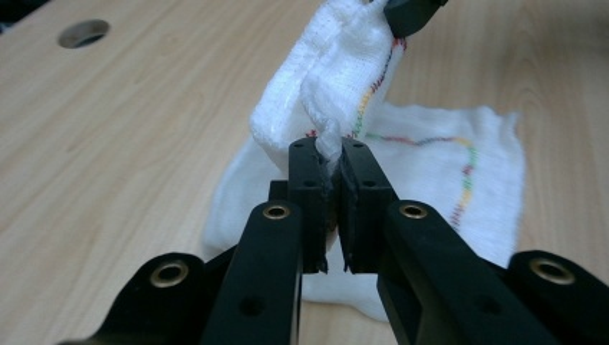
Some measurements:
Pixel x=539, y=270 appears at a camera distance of 6.0cm.
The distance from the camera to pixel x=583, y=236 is 16.8cm.
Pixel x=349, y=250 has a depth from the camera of 8.4cm.
